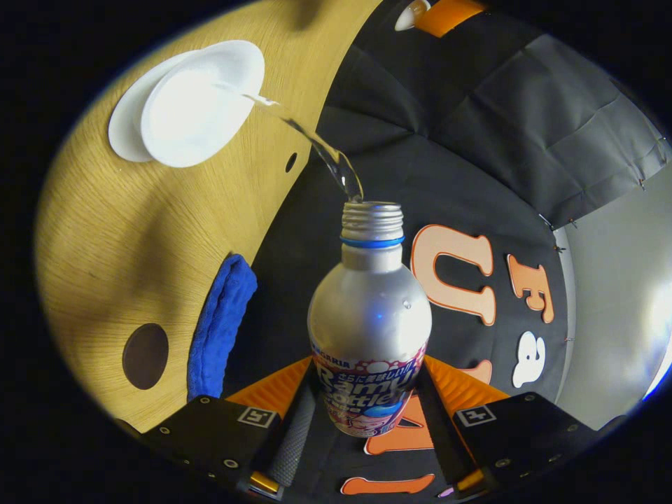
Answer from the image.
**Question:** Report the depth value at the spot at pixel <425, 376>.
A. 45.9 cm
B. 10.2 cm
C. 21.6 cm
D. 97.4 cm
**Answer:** B

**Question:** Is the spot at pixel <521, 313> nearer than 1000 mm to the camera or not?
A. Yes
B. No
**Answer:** A

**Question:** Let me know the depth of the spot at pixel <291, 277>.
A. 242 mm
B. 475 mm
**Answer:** B

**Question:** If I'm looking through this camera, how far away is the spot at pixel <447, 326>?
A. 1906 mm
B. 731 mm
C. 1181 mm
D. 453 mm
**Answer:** D

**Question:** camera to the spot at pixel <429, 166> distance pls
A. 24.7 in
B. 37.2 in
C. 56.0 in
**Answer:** A

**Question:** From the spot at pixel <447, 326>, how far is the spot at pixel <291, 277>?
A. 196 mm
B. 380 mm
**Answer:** B

